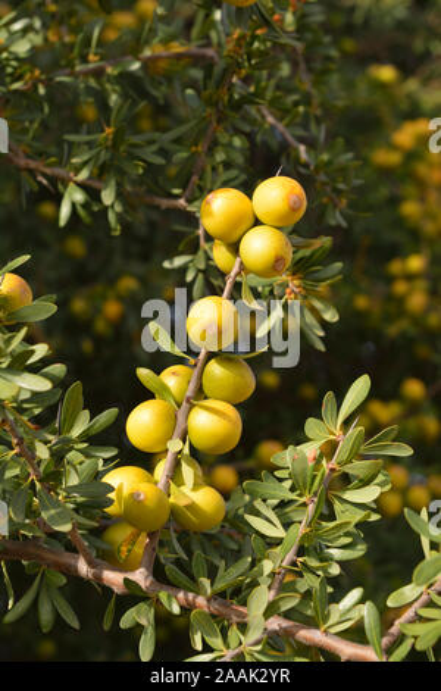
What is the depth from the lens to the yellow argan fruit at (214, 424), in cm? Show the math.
Edges: (214, 399), (214, 455)
Real size across the line of sight ≈ 7.4 cm
Size in the image = 455 - 399 = 56 px
Focal length ≈ 730 px
Distance = focal length · real size / size in the image = 730 · 7.4 / 56 = 96.5 cm
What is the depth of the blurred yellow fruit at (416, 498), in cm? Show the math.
Edges: (418, 483), (418, 510)
Real size across the line of sight ≈ 9.3 cm
Size in the image = 510 - 483 = 27 px
Distance = focal length · real size / size in the image = 730 · 9.3 / 27 = 251.4 cm
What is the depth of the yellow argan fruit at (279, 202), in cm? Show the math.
Edges: (252, 202), (307, 202)
Real size across the line of sight ≈ 7.5 cm
Size in the image = 307 - 252 = 55 px
Distance = focal length · real size / size in the image = 730 · 7.5 / 55 = 99.5 cm
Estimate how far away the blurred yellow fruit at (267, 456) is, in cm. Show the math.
Edges: (277, 441), (259, 467)
Real size across the line of sight ≈ 10.3 cm
Size in the image = √((277 - 259)² + (467 - 441)²) = 32 px
Distance = focal length · real size / size in the image = 730 · 10.3 / 32 = 235.0 cm
